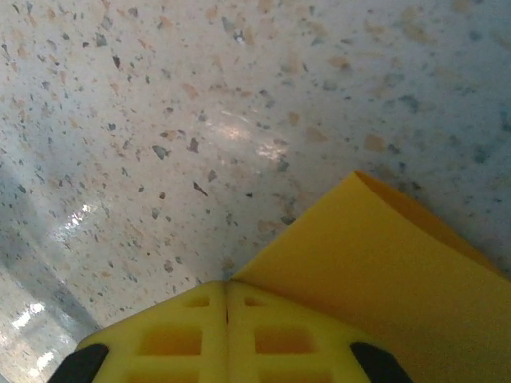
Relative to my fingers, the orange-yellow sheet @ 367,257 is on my right.
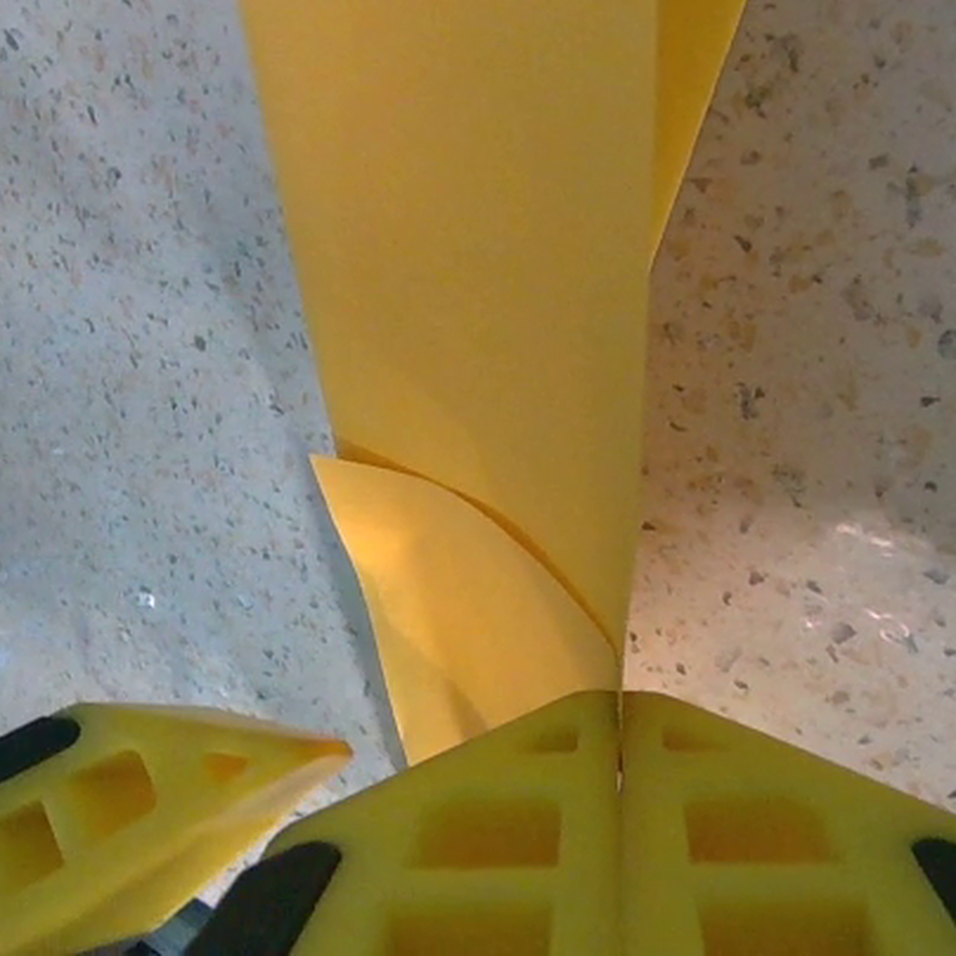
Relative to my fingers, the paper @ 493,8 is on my left.
